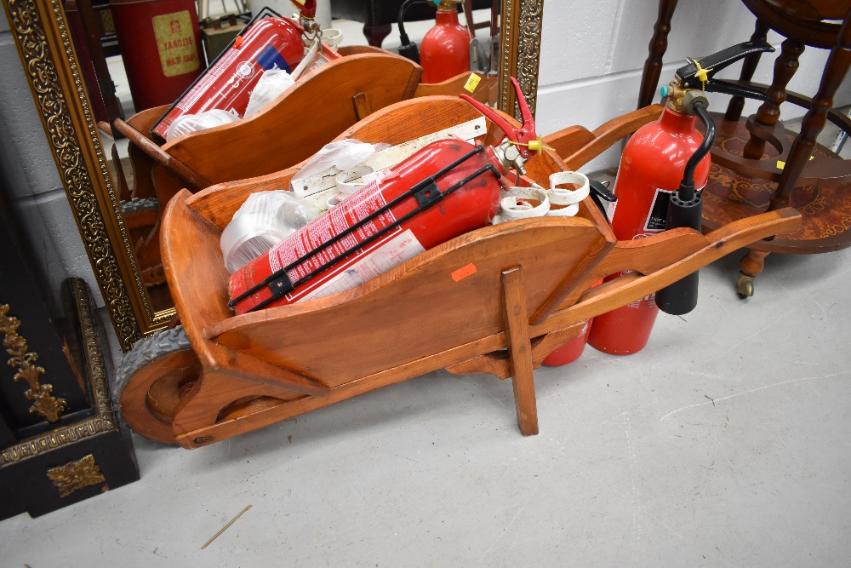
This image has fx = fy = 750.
direct distance the red fire extinguisher in wheelbarrow at (391,218)–the black extinguisher hose at (687,217) - 49 centimeters
distance camera to the point at (829,217) - 162 centimeters
the red fire extinguisher in wheelbarrow at (391,218) depth - 103 centimeters
